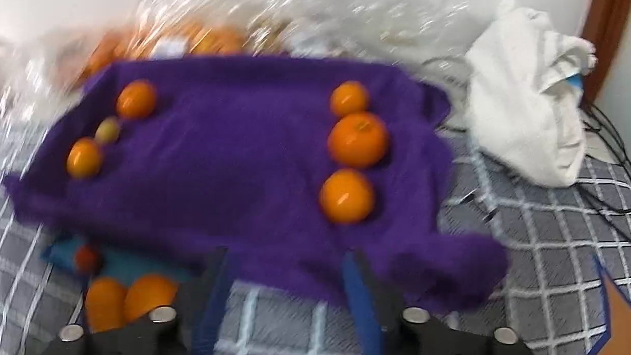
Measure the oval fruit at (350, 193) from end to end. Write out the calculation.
Physical size ≈ 3.5 cm
Endpoints: (327, 217), (366, 178)
Size in the image = √((366 - 327)² + (217 - 178)²) = 55 px
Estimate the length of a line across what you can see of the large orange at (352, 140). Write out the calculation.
Physical size ≈ 4.6 cm
Endpoints: (327, 140), (388, 140)
Size in the image = 388 - 327 = 61 px
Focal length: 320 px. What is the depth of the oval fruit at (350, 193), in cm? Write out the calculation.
Distance from the camera = focal length · physical size / size in the image = 320 · 3.5 / 55 = 20.4 cm
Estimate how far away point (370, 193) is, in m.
0.20
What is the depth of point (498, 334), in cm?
6.2
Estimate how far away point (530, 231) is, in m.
0.19
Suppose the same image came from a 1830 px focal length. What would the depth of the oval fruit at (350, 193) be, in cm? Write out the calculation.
Distance from the camera = focal length · physical size / size in the image = 1830 · 3.5 / 55 = 116.5 cm
